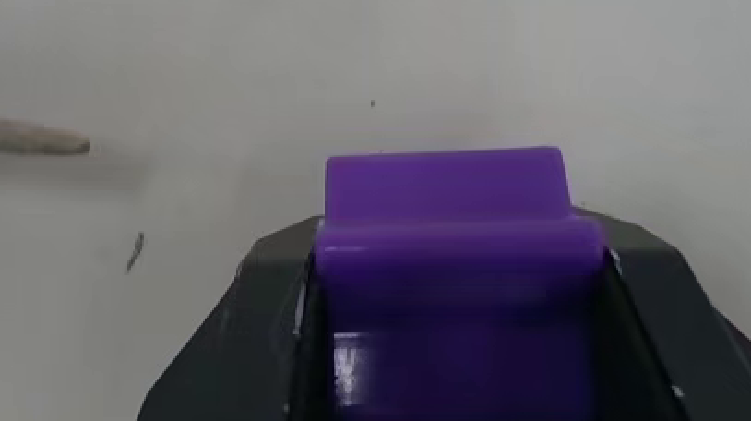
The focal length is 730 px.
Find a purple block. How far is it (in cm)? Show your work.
Pixel: (456, 259)
Endpoints: (325, 291), (589, 288)
Size in pixels = √((589 - 325)² + (291 - 288)²) = 264 px
Physical size ≈ 2.8 cm
Distance from the camera = focal length · physical size / size in pixels = 730 · 2.8 / 264 = 7.7 cm
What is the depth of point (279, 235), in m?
0.086
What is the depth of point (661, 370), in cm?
6.2
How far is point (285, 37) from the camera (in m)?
0.123
